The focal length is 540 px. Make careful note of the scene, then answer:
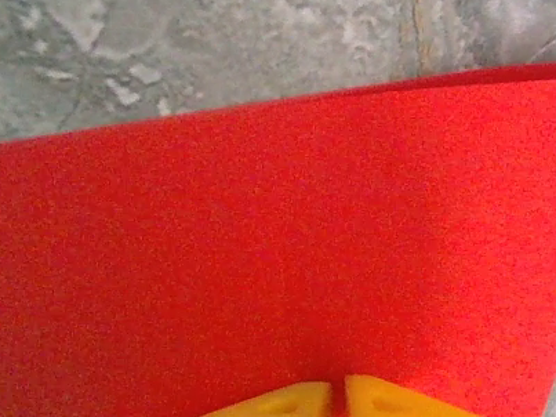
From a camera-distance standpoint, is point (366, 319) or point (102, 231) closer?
point (102, 231)

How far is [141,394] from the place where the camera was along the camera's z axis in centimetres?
7.3

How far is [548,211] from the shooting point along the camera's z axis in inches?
3.45

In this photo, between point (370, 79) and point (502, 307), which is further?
point (502, 307)

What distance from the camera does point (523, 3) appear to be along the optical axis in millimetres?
72

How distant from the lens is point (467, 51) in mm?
72

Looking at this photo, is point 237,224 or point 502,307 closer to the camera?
point 237,224

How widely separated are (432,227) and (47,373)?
5.4cm

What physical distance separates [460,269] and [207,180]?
46 mm

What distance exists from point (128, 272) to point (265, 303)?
0.75 inches

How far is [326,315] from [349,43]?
0.038 meters

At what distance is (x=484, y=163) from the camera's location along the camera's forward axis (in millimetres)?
77

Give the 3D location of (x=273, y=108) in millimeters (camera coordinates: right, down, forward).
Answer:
(0, -11, 61)

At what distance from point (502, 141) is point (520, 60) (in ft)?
0.040

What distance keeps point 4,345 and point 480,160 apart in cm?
6.5

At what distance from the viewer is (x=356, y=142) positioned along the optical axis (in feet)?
0.220

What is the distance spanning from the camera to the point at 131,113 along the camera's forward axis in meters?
0.058

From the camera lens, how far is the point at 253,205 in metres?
0.066

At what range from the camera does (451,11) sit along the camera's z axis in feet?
0.223

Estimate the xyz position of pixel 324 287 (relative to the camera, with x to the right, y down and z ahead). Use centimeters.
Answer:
(0.7, 1.1, 7.6)

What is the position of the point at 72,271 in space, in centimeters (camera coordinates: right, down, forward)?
(-2.2, 0.7, 6.1)
